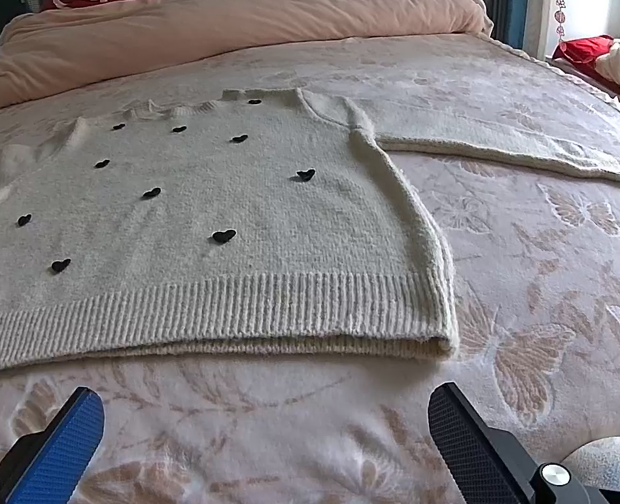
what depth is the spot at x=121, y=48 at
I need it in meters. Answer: About 0.859 m.
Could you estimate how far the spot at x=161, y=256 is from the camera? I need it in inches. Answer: The depth is 12.5 in.
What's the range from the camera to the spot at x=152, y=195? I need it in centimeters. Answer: Somewhere near 38.9 cm.
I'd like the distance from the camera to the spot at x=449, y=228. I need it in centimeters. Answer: About 36.3 cm.
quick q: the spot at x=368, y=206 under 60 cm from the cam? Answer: yes
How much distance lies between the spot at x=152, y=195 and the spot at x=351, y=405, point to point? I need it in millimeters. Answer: My estimate is 286 mm.
